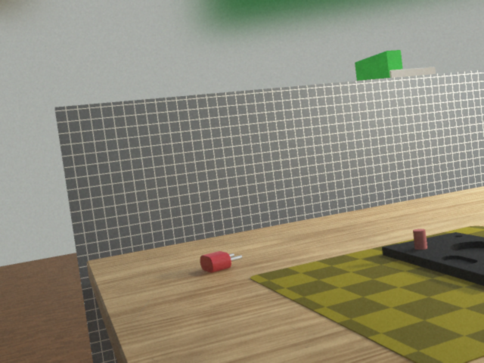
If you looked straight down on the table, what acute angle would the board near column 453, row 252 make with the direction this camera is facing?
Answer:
16°
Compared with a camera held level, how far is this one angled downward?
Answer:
4°
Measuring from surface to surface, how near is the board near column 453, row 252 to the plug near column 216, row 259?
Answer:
16 cm
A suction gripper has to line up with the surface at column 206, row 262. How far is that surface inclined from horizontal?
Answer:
89°
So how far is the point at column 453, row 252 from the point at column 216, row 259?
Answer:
25 cm
